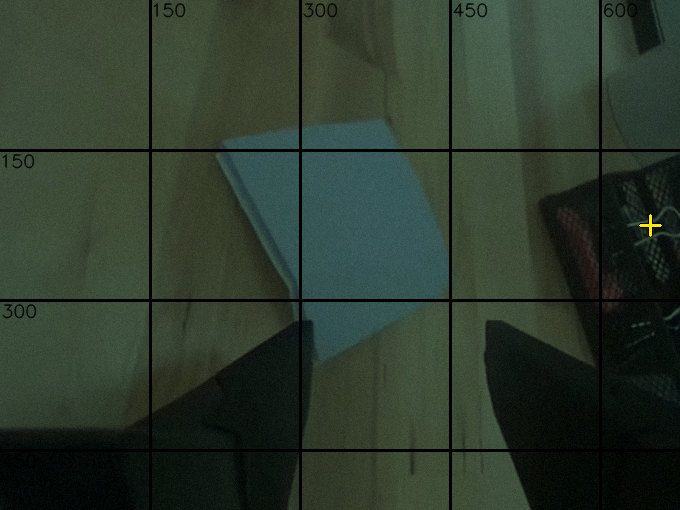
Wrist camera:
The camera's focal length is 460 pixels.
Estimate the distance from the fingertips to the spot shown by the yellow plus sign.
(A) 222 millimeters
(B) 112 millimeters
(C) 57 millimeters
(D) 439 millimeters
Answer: (A)
